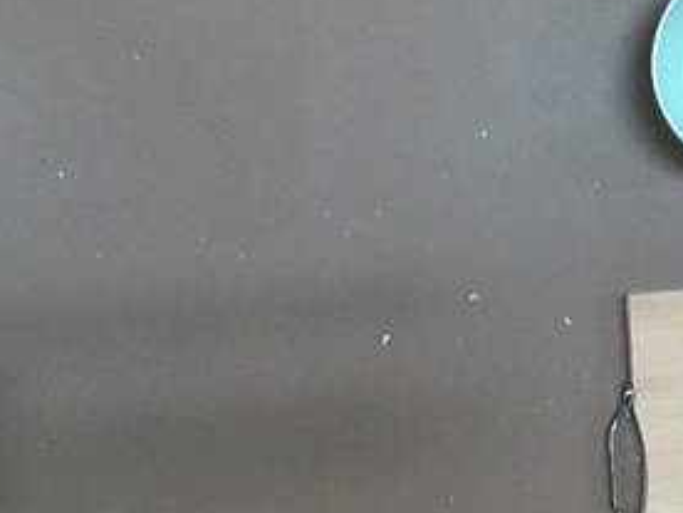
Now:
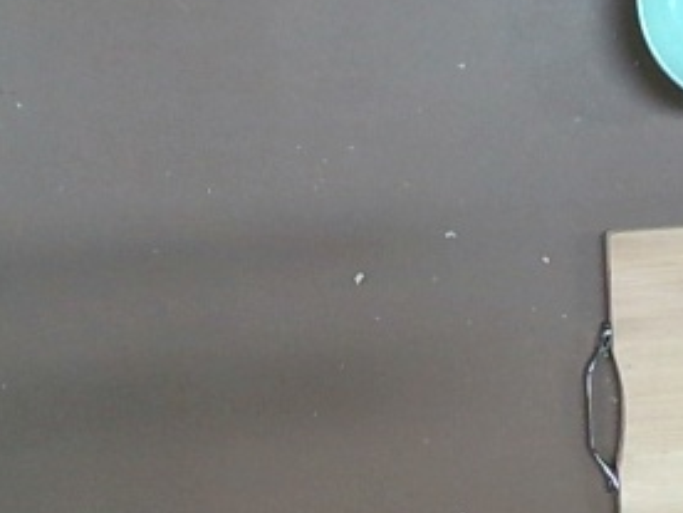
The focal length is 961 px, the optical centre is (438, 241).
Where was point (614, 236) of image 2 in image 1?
[634, 298]
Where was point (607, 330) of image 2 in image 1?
[628, 390]
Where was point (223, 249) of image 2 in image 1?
[255, 311]
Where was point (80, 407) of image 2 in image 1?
[115, 466]
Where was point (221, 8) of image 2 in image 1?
[254, 82]
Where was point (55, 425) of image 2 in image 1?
[91, 483]
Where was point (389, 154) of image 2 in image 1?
[415, 220]
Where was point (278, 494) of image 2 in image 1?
out of view
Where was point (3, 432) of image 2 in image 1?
[41, 490]
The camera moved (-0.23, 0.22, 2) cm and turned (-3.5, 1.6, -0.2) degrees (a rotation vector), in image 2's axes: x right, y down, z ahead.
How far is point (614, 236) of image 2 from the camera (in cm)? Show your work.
Match in image 1: (634, 298)
Lens distortion: small
Without the rotation = (634, 298) rotated by (3.5, -1.6, 0.2) degrees = (606, 240)
Shift in x = 606 − 614 = -8 px, too small to triangulate
Depth by eye ≈ 60.9 cm
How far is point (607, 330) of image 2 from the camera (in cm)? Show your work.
Match in image 1: (628, 390)
Lens distortion: small
Without the rotation = (628, 390) rotated by (3.5, -1.6, 0.2) degrees = (599, 330)
Shift in x = 599 − 607 = -8 px, too small to triangulate
Depth by eye ≈ 62.3 cm
